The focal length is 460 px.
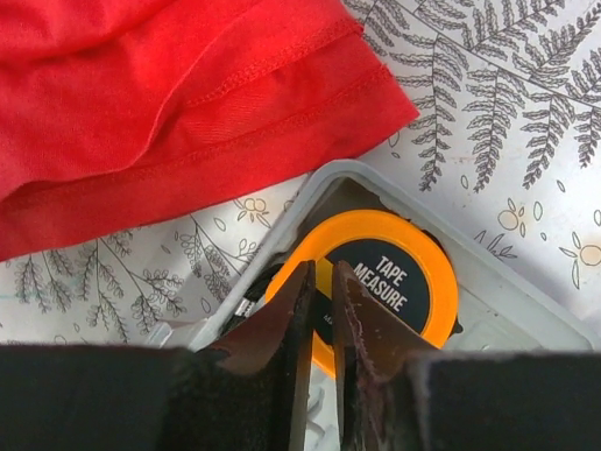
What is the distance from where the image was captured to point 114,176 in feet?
0.536

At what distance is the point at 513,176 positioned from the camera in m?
0.163

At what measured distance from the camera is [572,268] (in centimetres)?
16.7

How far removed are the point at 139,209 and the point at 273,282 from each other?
5.8 cm

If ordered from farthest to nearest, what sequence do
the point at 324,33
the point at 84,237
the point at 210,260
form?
the point at 210,260
the point at 84,237
the point at 324,33

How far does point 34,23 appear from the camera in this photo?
157 mm

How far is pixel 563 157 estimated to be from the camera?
0.159 m

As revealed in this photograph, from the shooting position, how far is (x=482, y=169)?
6.49 inches

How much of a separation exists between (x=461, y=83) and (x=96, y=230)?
0.142m

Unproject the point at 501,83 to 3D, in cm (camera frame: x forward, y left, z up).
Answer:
(15.7, -7.2, 5.1)

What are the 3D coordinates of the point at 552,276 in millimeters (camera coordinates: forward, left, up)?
(169, -96, -20)

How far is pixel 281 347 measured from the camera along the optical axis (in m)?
0.080

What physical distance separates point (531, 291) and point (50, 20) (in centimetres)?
19.6

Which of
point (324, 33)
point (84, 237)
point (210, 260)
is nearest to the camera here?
point (324, 33)

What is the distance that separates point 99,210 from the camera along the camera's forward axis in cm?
16.6

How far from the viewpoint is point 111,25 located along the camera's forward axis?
0.508ft

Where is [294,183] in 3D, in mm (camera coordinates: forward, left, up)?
(179, 2, 16)

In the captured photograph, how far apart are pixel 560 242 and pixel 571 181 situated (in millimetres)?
23

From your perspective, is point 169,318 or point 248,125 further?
point 169,318

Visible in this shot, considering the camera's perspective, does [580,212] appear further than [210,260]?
No

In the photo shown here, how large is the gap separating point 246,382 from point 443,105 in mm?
144

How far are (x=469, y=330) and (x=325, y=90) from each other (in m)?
0.106
